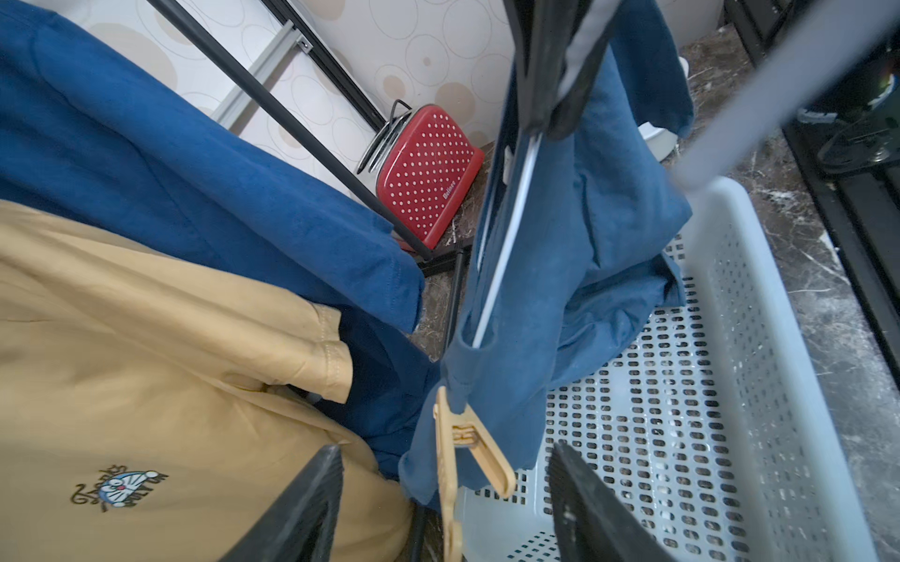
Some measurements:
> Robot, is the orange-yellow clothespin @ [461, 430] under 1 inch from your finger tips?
no
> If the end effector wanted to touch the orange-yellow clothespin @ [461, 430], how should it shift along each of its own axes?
right by 0.7 cm, then down by 3.8 cm, then forward by 4.0 cm
